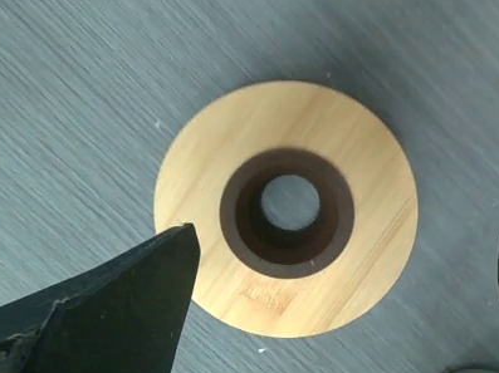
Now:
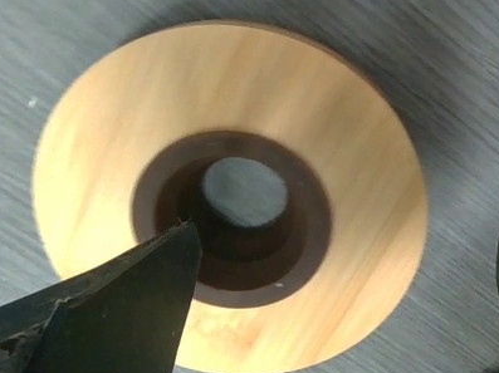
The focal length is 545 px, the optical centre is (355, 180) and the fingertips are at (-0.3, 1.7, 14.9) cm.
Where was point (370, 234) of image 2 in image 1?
[378, 231]
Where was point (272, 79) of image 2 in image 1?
[331, 116]
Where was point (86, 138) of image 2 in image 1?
[200, 148]
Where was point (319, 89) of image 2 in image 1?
[361, 125]
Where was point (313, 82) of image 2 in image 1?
[358, 120]
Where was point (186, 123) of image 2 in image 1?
[270, 141]
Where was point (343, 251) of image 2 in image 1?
[359, 242]
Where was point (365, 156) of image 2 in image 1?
[383, 173]
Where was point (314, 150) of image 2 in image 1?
[351, 166]
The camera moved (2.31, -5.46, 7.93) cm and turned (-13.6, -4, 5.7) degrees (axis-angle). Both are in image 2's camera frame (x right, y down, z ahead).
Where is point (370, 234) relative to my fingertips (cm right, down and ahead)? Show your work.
Match in image 1: (378, 231)
Lens distortion: small
Without the rotation = (378, 231) rotated by (13.6, 4, -5.7) degrees = (415, 97)
Parallax in y = 97 − 234 = -137 px
Pixels from centre = 97 − 180 = -83 px
Depth = (focal length × move down − pixels from centre × move ahead) / parallax = (545 × (-5.46) − (-83) × 7.93) / (-137) = (-2975.7 − (-658.19)) / (-137) = -2317.51 / (-137) = 16.9 cm
Right of the camera = (x − centre x) × depth / focal length = (370 − 355) × 16.9 / 545 = 0.5 cm
Down from the camera = (y − centre y) × depth / focal length = (234 − 180) × 16.9 / 545 = 1.7 cm
From the fingertips = (right, down, depth) − fingertips = (0.5, 1.7, 16.9) − (-0.3, 1.7, 14.9) = (0.8, 0.0, 2.0) cm
Is that point where the fingertips would close? maybe
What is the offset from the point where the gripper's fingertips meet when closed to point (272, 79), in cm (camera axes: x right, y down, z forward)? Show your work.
Match in image 1: (331, 116)
Lens distortion: small
Without the rotation = (331, 116) rotated by (13.6, 4, -5.7) degrees = (356, -20)
Parallax in y = -20 − 79 = -99 px
Pixels from centre = -20 − 180 = -200 px
Depth = (focal length × move down − pixels from centre × move ahead) / parallax = (545 × (-5.46) − (-200) × 7.93) / (-99) = (-2975.7 − (-1586)) / (-99) = -1389.7 / (-99) = 14.0 cm
Right of the camera = (x − centre x) × depth / focal length = (272 − 355) × 14.0 / 545 = -2.1 cm
Down from the camera = (y − centre y) × depth / focal length = (79 − 180) × 14.0 / 545 = -2.6 cm
From the fingertips = (right, down, depth) − fingertips = (-2.1, -2.6, 14.0) − (-0.3, 1.7, 14.9) = (-1.8, -4.3, -0.9) cm
Is that point where the fingertips would close? no
